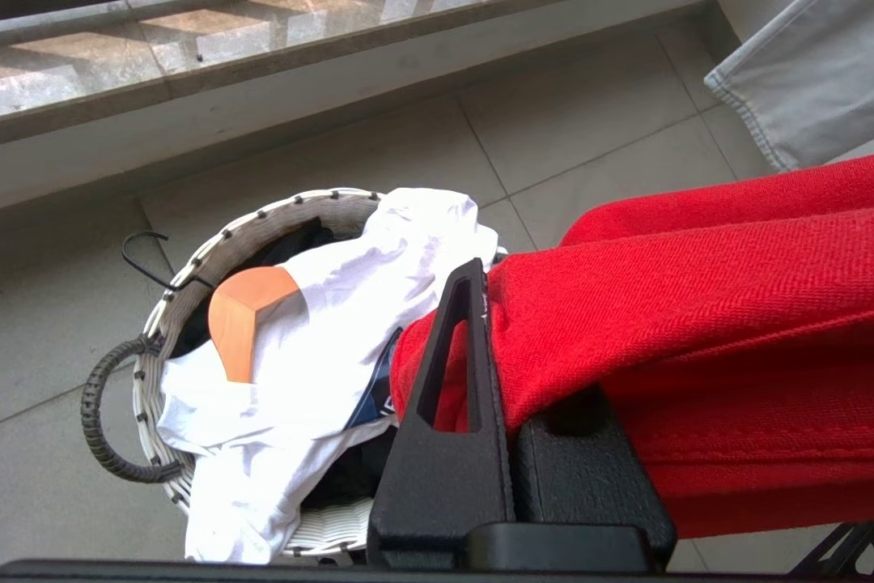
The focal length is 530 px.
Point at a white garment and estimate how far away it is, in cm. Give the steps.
Position in the image: (317, 341)
Endpoints: (191, 484), (456, 192)
Span in the image = √((456 - 191)² + (484 - 192)²) = 394 px
Real span ≈ 38.5 cm
Depth = focal length · real span / span in the image = 530 · 38.5 / 394 = 51.8 cm
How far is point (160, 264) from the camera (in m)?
0.756
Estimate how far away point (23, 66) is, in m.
0.503
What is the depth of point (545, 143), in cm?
108.6
